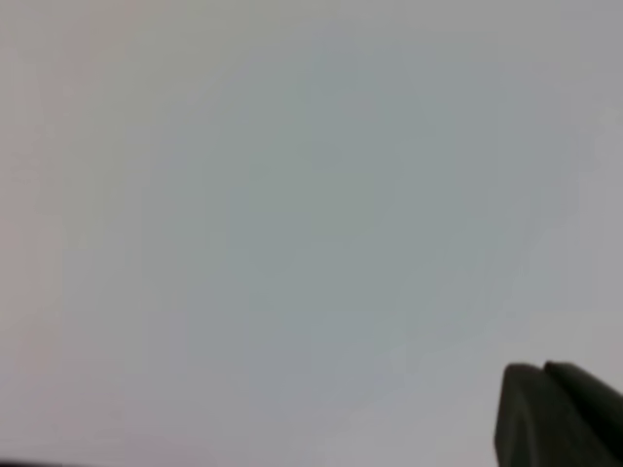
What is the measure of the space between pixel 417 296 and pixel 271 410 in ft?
0.48

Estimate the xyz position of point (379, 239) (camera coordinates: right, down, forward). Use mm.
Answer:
(57, -8, 427)

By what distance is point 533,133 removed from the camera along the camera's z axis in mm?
400

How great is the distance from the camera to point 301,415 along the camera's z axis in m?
0.47

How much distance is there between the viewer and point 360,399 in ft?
1.53

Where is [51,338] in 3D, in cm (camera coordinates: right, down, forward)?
(-19.3, 6.8, 46.2)

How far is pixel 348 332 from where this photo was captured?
17.72 inches

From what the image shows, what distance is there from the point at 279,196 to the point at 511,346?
0.682 ft

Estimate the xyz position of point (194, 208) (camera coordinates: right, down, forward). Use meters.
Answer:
(-0.077, -0.030, 0.426)

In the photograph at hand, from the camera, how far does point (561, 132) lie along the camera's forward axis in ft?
1.31

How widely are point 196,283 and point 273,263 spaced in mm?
61

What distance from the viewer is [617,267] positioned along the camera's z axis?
1.402 feet

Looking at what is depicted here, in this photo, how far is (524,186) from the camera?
1.349 ft

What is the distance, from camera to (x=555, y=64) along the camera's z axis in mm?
386

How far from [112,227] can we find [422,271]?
0.23 m

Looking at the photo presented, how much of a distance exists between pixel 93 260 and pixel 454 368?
0.930ft

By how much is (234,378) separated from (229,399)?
19mm

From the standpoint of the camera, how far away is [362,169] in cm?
41.2
